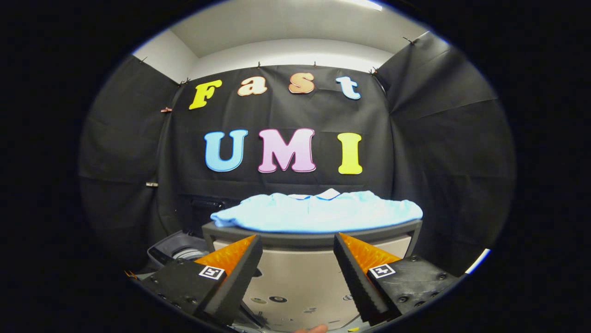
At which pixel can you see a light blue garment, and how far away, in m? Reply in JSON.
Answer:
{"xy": [318, 212], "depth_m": 0.383}

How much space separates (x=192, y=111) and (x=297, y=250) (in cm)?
172.7

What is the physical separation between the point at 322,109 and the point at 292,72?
0.596m

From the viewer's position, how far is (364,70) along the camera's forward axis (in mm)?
1252

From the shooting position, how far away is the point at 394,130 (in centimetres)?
117.6

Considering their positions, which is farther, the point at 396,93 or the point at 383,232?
the point at 396,93

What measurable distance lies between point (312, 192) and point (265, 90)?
1.162 metres

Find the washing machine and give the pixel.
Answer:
(177,252)

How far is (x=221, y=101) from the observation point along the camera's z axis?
119.0 cm

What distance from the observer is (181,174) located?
1.137m

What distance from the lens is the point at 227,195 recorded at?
1.166 m

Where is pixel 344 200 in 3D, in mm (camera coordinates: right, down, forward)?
(157, 125, 495)

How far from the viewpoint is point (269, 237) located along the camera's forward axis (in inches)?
10.17

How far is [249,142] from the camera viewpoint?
3.908 feet

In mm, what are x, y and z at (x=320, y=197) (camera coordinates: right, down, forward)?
(78, 122, 544)

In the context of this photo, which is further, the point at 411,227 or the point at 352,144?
the point at 352,144

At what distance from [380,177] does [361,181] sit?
19.5 cm

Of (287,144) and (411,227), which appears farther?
(287,144)

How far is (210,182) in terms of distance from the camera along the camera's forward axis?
1.157 m
